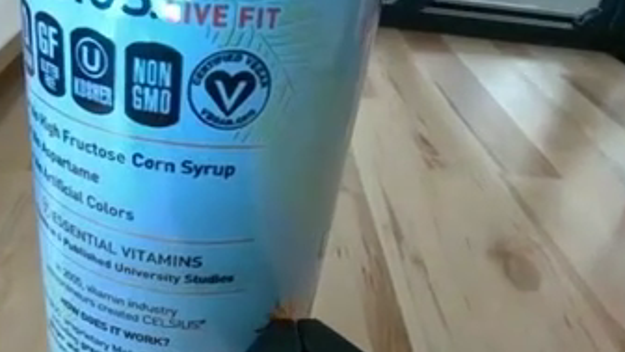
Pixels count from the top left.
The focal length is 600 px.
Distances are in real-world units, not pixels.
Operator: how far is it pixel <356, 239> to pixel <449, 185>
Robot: approx. 9.1 centimetres
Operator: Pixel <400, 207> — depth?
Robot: approx. 33.1 centimetres
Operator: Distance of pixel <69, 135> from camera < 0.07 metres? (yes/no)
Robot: no
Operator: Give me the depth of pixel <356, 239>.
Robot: approx. 29.6 centimetres
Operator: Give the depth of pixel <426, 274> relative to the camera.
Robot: approx. 28.0 centimetres
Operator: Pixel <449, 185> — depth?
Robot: approx. 36.2 centimetres
